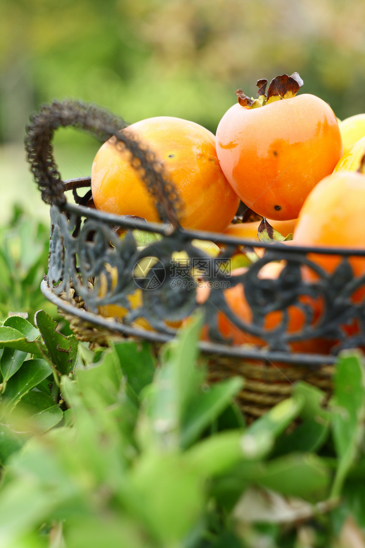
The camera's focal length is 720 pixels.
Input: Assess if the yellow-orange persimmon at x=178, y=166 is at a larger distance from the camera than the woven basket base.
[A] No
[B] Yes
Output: [B]
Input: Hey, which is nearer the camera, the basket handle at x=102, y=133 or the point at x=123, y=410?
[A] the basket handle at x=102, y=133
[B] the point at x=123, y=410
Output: [B]
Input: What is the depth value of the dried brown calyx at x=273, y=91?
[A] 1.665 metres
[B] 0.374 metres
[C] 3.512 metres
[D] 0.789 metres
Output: [B]
